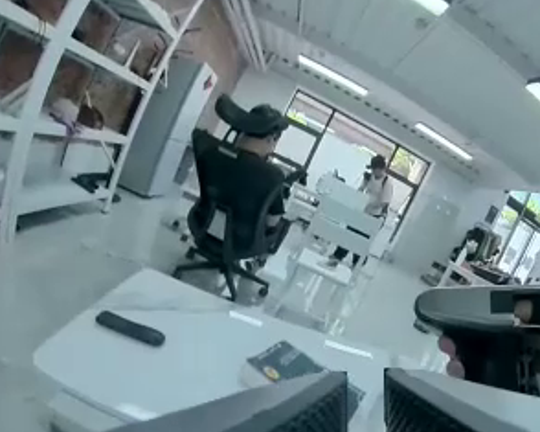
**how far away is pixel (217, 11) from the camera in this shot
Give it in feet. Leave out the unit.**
9.2

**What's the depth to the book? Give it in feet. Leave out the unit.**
2.1

